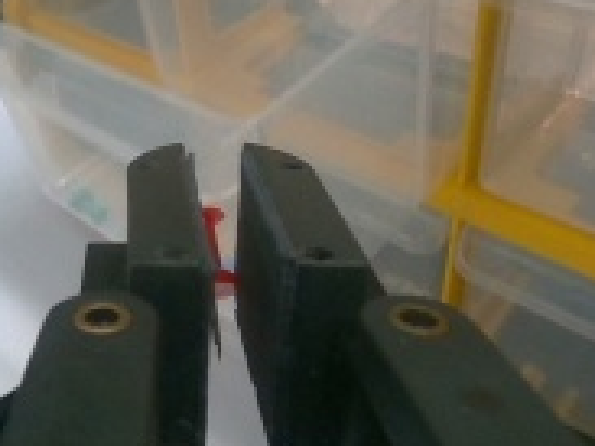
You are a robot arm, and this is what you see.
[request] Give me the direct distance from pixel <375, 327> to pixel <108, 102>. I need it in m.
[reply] 0.104 m.
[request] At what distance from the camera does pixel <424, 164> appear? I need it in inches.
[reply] 8.6 in.
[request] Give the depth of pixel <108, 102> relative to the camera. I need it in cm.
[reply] 15.6 cm.
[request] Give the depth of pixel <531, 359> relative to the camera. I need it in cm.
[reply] 27.9 cm.
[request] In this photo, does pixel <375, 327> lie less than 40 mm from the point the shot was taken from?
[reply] No.
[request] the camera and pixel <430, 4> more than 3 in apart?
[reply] Yes.
